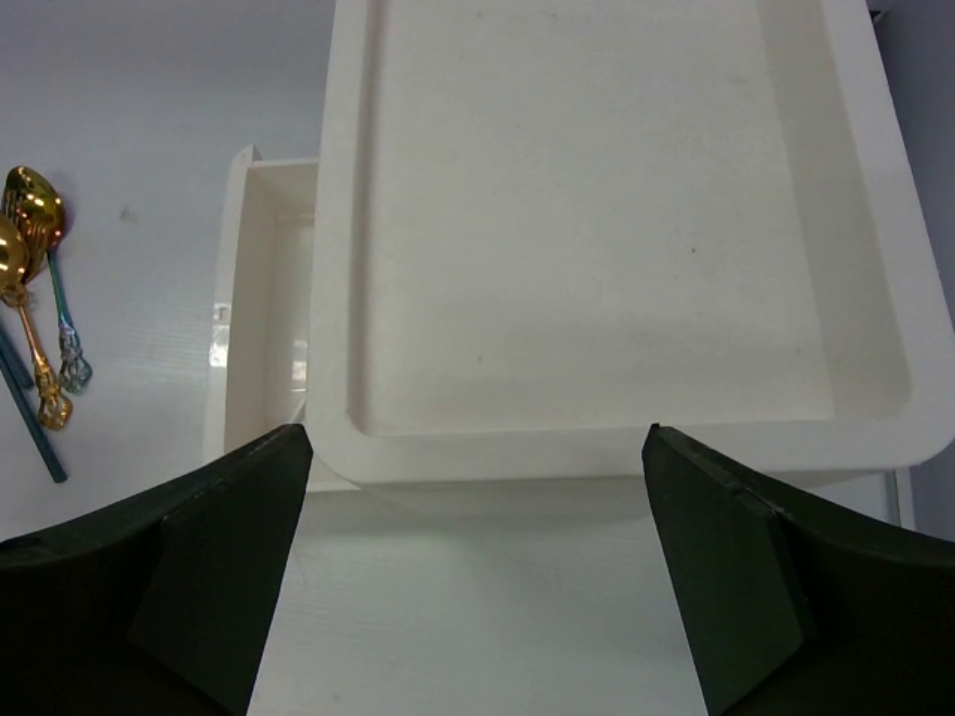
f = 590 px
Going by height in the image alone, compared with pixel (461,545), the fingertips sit higher.
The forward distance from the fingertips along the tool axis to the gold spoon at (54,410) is 0.179 metres.
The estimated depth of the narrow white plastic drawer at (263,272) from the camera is 0.439 metres.
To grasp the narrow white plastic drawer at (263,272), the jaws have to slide left.
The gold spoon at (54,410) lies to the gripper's left.
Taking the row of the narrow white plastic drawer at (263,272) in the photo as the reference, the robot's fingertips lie below it.
